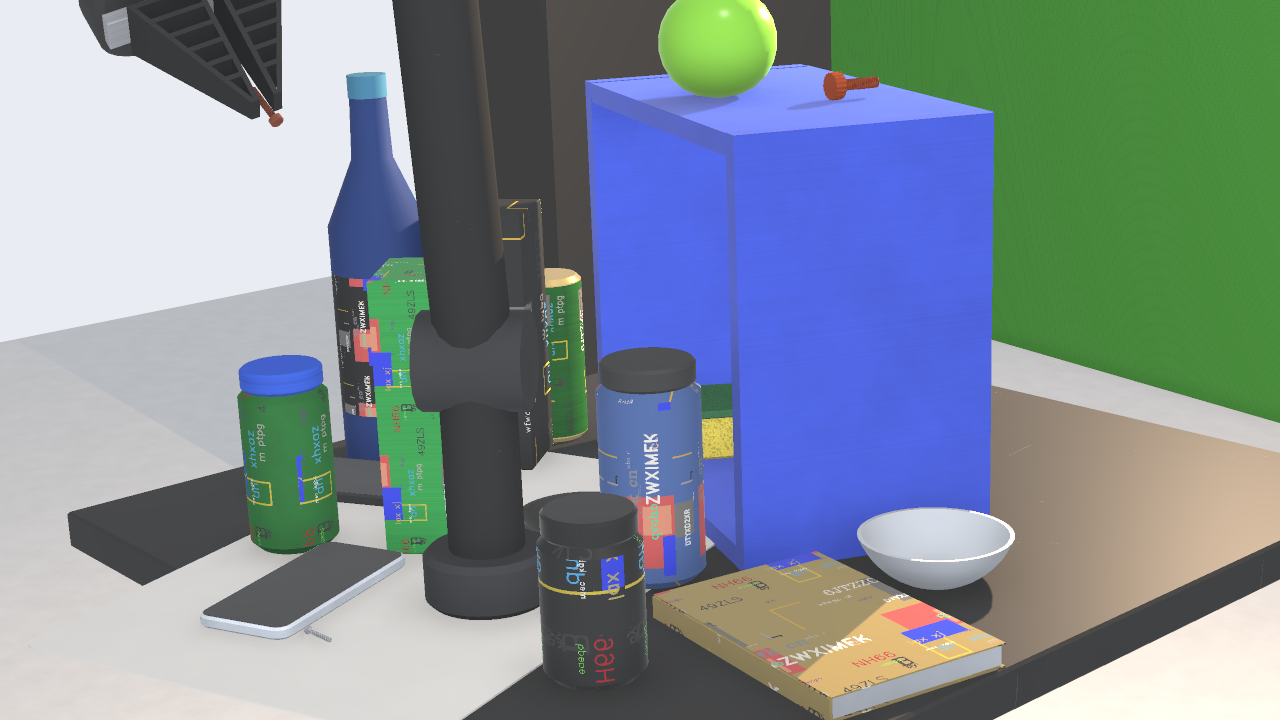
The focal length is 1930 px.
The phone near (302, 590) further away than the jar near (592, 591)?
Yes

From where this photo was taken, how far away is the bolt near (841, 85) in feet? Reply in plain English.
About 4.3 feet from the camera.

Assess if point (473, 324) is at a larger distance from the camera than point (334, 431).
No

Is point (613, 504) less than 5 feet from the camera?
Yes

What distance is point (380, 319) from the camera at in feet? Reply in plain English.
I'd say 4.2 feet.

